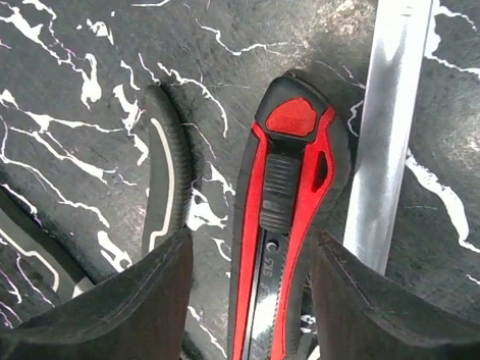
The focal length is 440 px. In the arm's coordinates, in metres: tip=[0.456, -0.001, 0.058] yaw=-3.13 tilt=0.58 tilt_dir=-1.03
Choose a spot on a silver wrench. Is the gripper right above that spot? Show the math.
Silver wrench: pixel (396, 100)
Where the gripper would land: (268, 211)
Gap right in the picture ≈ 0.042 m
Gap up in the picture ≈ 0.043 m
Picture right, in the arm's axes = (cos(yaw), sin(yaw)) = (cos(-3.13), sin(-3.13)) = (-1.000, -0.012)
Picture up, in the arm's axes = (-sin(yaw), cos(yaw)) = (0.012, -1.000)
Move = gap right * picture right + gap up * picture up = 0.042 * (-1.000, -0.012) + 0.043 * (0.012, -1.000) = (-0.041, -0.044) m
Target = tip + move = (0.456, -0.001) + (-0.041, -0.044) = (0.415, -0.045) m
Distance to move = sqrt((-0.041)^2 + (-0.044)^2) = 0.060 m
Lined up (within 0.02 m)? 0.060 >= 0.02, so no
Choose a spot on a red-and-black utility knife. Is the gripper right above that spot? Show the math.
Red-and-black utility knife: pixel (295, 167)
Where the gripper would land: (268, 211)
Gap right in the picture ≈ 0.009 m
Gap up in the picture ≈ 0.018 m
Picture right, in the arm's axes = (cos(yaw), sin(yaw)) = (cos(-3.13), sin(-3.13)) = (-1.000, -0.012)
Picture up, in the arm's axes = (-sin(yaw), cos(yaw)) = (0.012, -1.000)
Move = gap right * picture right + gap up * picture up = 0.009 * (-1.000, -0.012) + 0.018 * (0.012, -1.000) = (-0.009, -0.018) m
Target = tip + move = (0.456, -0.001) + (-0.009, -0.018) = (0.447, -0.019) m
Distance to move = sqrt((-0.009)^2 + (-0.018)^2) = 0.02012 m
Lined up (within 0.02 m)? 0.02012 >= 0.02, so no
